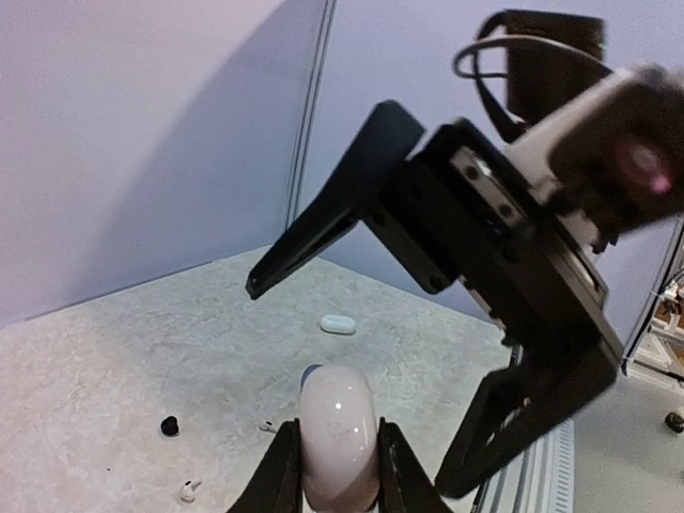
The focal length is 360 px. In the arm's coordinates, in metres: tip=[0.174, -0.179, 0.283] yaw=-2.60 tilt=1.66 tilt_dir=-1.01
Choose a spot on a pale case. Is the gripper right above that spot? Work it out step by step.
Pale case: at (338, 422)
Spot straight below the gripper: (340, 439)
Gap right in the image ≈ -0.004 m
Gap up in the image ≈ -0.006 m, ignoring height (the point only appears above the landing spot because of the viewpoint)
Image right, in the arm's axes = (cos(yaw), sin(yaw)) = (cos(-2.60), sin(-2.60)) = (-0.857, -0.516)
Image up, in the arm's axes = (-sin(yaw), cos(yaw)) = (0.516, -0.857)
Move = gap right × image right + gap up × image up = -0.004 × (-0.857, -0.516) + (-0.006) × (0.516, -0.857) = (0.000, 0.007) m
Goal = tip + move = (0.174, -0.179) + (0.000, 0.007) = (0.174, -0.172) m
Distance to move = √(0.000² + 0.007²) = 0.007 m
Lined up (within 0.02 m)? 0.007 < 0.02, so yes
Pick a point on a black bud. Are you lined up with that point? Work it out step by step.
Black bud: at (169, 425)
Spot straight below the gripper: (340, 439)
Gap right in the image ≈ -0.148 m
Gap up in the image ≈ 0.207 m
Image right, in the arm's axes = (cos(yaw), sin(yaw)) = (cos(-2.60), sin(-2.60)) = (-0.857, -0.516)
Image up, in the arm's axes = (-sin(yaw), cos(yaw)) = (0.516, -0.857)
Move = gap right × image right + gap up × image up = -0.148 × (-0.857, -0.516) + 0.207 × (0.516, -0.857) = (0.234, -0.101) m
Goal = tip + move = (0.174, -0.179) + (0.234, -0.101) = (0.408, -0.280) m
Distance to move = √(0.234² + (-0.101)²) = 0.255 m
Lined up (within 0.02 m)? 0.255 ≥ 0.02, so no
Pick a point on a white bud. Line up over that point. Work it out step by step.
White bud: at (188, 491)
Spot straight below the gripper: (340, 439)
Gap right in the image ≈ -0.099 m
Gap up in the image ≈ 0.127 m, ignoring height (the point only appears below the landing spot because of the viewpoint)
Image right, in the arm's axes = (cos(yaw), sin(yaw)) = (cos(-2.60), sin(-2.60)) = (-0.857, -0.516)
Image up, in the arm's axes = (-sin(yaw), cos(yaw)) = (0.516, -0.857)
Move = gap right × image right + gap up × image up = -0.099 × (-0.857, -0.516) + 0.127 × (0.516, -0.857) = (0.150, -0.058) m
Goal = tip + move = (0.174, -0.179) + (0.150, -0.058) = (0.324, -0.237) m
Distance to move = √(0.150² + (-0.058)²) = 0.161 m
Lined up to begin with (within 0.02 m)? 0.161 ≥ 0.02, so no
